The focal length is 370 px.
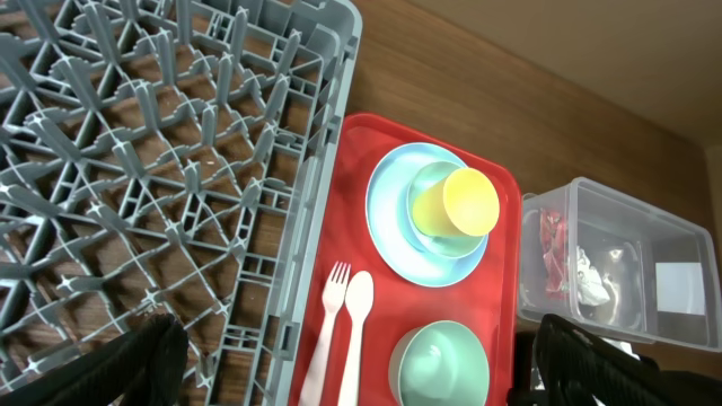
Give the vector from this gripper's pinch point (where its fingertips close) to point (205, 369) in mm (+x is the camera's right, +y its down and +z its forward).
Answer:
(-142, 118, 237)

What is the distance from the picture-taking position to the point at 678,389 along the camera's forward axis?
0.06 m

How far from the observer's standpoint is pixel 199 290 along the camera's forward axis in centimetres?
35.1

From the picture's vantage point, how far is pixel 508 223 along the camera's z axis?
53.2 cm

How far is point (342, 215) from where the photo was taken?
43.1cm

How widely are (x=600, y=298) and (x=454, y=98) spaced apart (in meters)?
0.36

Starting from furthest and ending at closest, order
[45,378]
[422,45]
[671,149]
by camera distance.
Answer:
[671,149], [422,45], [45,378]

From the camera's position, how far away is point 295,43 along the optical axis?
0.39m

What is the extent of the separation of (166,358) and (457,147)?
496 mm

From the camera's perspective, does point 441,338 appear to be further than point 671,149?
No

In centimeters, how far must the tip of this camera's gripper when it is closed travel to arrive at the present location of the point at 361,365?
33.8

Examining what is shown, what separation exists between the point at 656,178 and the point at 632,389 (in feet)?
2.84

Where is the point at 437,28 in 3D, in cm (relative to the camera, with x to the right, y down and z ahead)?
(11.7, -27.3, 56.8)

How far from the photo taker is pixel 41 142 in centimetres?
32.1

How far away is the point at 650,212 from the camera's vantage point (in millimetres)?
524

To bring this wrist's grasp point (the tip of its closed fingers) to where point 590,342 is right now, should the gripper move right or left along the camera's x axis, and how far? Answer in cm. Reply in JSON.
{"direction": "right", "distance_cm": 4.8}

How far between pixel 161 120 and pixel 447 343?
39.6cm

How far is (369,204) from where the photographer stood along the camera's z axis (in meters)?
0.44

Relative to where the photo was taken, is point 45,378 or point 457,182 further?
point 457,182

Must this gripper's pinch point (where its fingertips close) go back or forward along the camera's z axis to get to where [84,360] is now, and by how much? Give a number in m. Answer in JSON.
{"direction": "back", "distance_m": 0.027}

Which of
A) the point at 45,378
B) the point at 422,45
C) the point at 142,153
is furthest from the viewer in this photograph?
the point at 422,45

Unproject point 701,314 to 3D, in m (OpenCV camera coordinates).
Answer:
(0.515, 0.168, 0.551)

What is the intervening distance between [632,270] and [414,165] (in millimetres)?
460

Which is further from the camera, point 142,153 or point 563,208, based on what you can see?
point 563,208

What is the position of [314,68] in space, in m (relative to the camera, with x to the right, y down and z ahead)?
(-0.059, -0.167, 0.450)

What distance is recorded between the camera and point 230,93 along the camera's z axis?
0.39m

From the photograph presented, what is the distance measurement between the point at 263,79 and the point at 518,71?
44.3 cm
